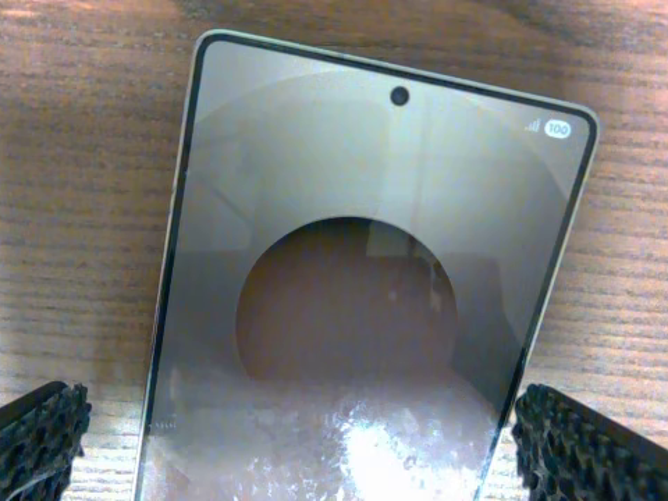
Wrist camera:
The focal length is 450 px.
The TCP, moving up or down in the tool frame to center on the phone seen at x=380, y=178, needs to go 44 millimetres up.
I need to move sideways to line up with the phone, and the move is 17 millimetres right.
The approach-axis offset between the TCP and the phone is 21 millimetres.
